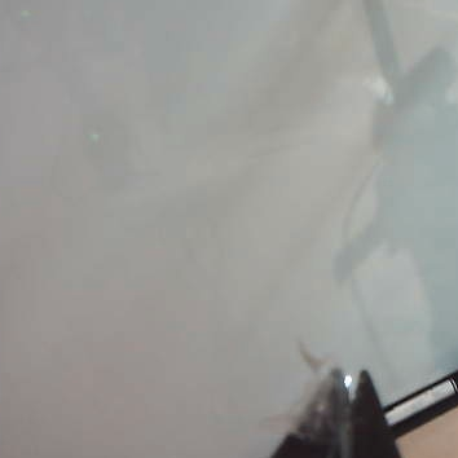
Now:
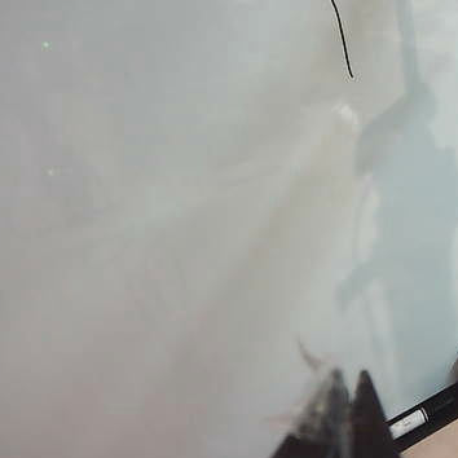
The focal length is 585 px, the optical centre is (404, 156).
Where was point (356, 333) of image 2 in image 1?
[387, 303]
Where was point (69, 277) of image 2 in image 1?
[110, 237]
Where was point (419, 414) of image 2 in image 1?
[449, 385]
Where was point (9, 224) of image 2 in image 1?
[53, 184]
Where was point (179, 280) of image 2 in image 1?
[215, 244]
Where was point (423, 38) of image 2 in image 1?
out of view
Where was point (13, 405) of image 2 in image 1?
[55, 359]
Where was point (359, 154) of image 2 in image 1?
[393, 125]
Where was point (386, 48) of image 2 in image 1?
[423, 17]
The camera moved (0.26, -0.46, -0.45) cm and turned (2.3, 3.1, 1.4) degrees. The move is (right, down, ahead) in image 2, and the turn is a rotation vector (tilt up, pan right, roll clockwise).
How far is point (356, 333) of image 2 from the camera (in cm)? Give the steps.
In image 1: (387, 303)
Lens distortion: small
Without the rotation = (387, 303) rotated by (-2.3, -3.1, -1.4) degrees = (359, 329)
Disparity in y = 329 - 333 = -4 px, too small to triangulate
Depth ≈ 60.7 cm
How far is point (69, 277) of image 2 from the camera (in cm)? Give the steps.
In image 1: (110, 237)
Lens distortion: small
Without the rotation = (110, 237) rotated by (-2.3, -3.1, -1.4) degrees = (69, 272)
Disparity in y = 272 - 277 = -5 px, too small to triangulate
Depth ≈ 45.6 cm
